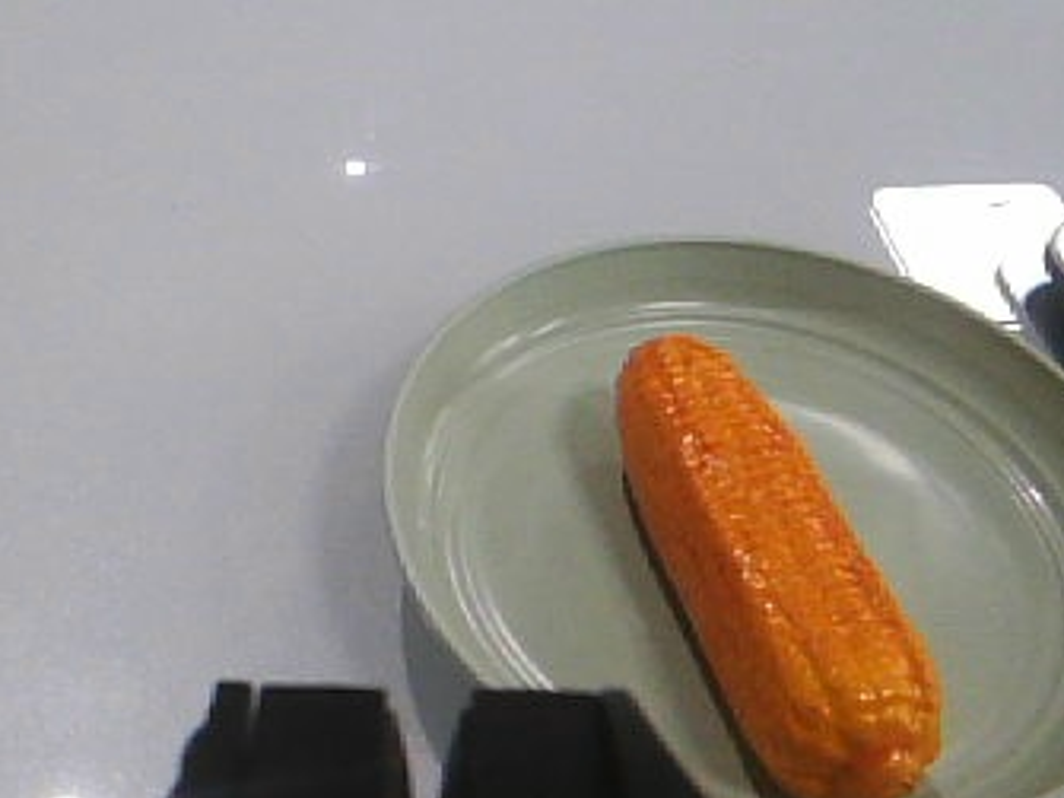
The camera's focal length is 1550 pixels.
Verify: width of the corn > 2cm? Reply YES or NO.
YES
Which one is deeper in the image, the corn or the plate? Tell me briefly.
Probably the plate.
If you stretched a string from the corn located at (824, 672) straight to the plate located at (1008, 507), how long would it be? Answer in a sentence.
It comes to 11.4cm.
